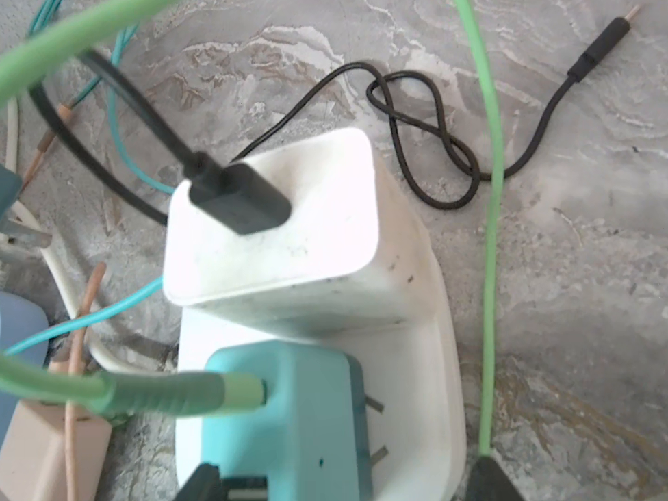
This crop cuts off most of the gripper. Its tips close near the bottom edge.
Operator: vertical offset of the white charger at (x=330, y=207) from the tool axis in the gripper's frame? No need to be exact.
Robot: It's 5 centimetres up in the gripper's frame.
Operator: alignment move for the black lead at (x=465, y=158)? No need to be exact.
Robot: Right by 5 centimetres; up by 3 centimetres.
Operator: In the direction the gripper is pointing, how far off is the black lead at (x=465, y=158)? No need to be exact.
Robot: Approximately 11 centimetres.
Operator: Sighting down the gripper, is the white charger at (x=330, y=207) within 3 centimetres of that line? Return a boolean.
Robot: False
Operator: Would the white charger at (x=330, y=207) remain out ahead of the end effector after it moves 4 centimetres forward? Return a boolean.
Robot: False
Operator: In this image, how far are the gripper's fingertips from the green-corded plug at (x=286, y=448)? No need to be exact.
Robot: Approximately 1 centimetre.
